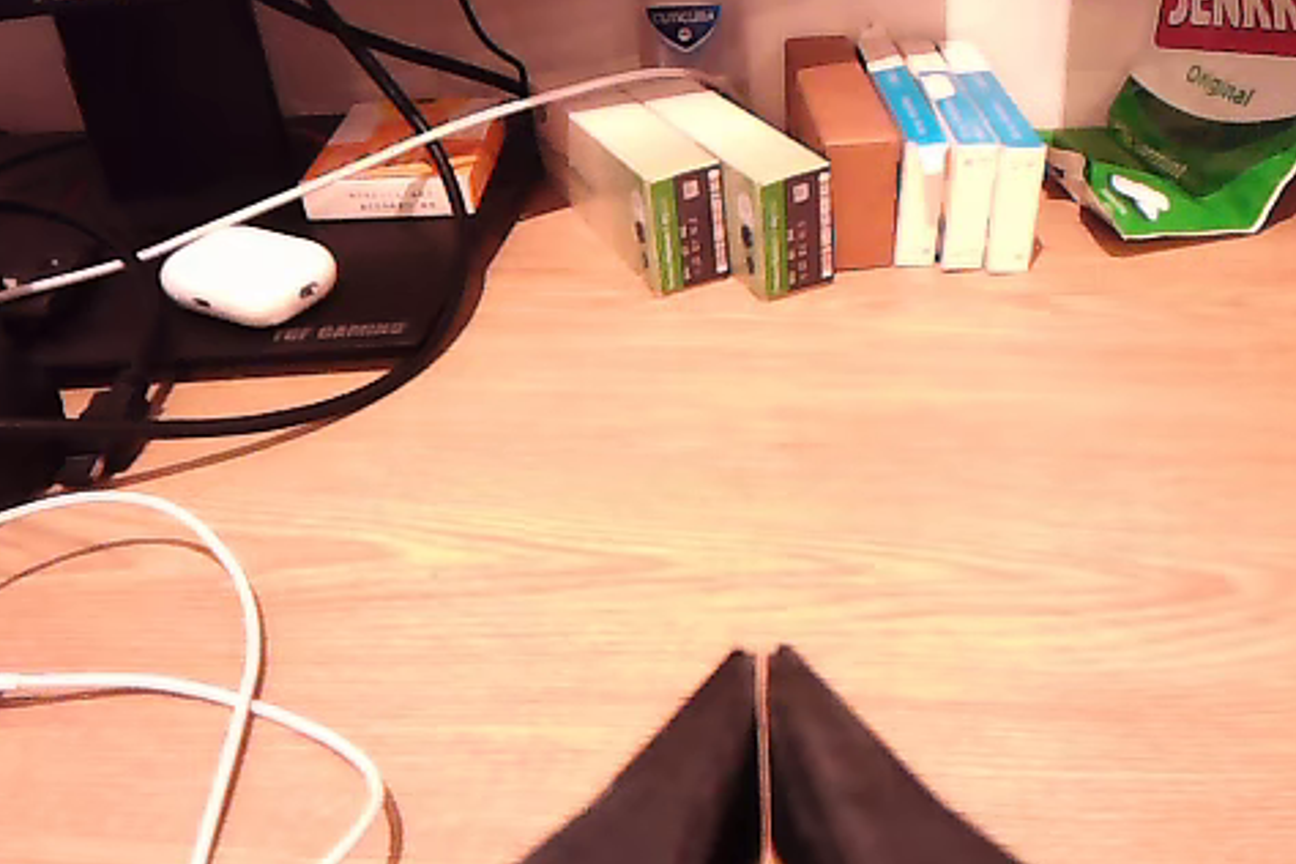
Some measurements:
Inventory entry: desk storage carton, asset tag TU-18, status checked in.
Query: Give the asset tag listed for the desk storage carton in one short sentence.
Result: The asset tag is TU-18.
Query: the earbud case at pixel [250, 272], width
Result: About 6.4 cm
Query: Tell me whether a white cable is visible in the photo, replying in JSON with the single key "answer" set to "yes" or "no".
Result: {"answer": "yes"}
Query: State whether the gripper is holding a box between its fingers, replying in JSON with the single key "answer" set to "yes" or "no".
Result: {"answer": "no"}
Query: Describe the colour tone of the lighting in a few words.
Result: Warm, pinkish-orange tint
